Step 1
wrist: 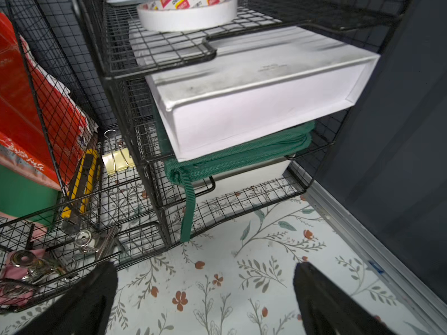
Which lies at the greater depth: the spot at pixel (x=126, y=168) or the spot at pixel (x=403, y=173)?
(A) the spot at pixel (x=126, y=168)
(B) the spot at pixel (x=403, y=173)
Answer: (A) the spot at pixel (x=126, y=168)
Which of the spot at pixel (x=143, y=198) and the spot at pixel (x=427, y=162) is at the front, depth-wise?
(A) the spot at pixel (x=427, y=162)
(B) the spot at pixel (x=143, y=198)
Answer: (A) the spot at pixel (x=427, y=162)
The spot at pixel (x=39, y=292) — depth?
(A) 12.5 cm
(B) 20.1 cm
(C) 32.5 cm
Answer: (B) 20.1 cm
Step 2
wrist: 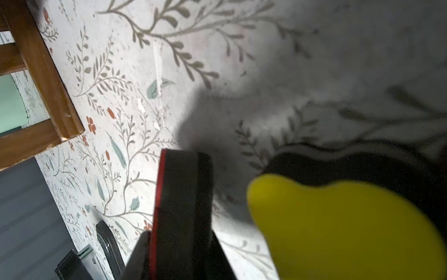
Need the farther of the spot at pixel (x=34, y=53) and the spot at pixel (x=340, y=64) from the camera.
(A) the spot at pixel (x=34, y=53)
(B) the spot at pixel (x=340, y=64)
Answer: (A) the spot at pixel (x=34, y=53)
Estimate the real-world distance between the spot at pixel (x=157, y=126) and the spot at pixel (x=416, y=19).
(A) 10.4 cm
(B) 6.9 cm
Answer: (A) 10.4 cm
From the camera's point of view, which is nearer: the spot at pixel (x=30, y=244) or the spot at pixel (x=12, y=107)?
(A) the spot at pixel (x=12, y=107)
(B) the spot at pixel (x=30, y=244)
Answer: (A) the spot at pixel (x=12, y=107)
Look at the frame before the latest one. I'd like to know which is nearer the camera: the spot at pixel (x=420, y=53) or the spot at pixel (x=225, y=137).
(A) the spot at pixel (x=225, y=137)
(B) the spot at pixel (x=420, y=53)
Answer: (A) the spot at pixel (x=225, y=137)
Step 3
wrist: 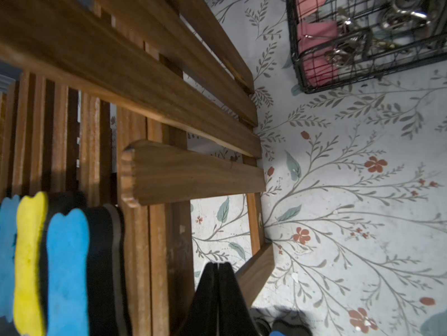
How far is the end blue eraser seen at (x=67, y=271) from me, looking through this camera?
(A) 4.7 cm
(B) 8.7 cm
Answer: (B) 8.7 cm
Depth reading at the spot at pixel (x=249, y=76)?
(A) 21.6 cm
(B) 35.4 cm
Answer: (A) 21.6 cm
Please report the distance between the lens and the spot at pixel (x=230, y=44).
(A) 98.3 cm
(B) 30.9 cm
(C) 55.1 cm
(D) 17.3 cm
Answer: (D) 17.3 cm
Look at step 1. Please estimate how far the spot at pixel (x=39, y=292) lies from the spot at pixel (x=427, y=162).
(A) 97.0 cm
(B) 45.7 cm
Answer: (B) 45.7 cm
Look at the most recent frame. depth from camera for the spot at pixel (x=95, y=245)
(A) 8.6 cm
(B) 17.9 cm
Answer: (A) 8.6 cm
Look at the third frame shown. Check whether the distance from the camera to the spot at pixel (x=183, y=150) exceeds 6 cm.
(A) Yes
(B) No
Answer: (A) Yes
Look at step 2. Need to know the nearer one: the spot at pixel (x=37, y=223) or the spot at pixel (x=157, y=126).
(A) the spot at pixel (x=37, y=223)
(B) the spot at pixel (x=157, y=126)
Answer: (B) the spot at pixel (x=157, y=126)
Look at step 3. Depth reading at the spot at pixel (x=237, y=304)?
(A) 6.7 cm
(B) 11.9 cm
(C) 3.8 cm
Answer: (A) 6.7 cm
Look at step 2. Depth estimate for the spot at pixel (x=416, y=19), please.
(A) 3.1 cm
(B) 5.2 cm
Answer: (B) 5.2 cm
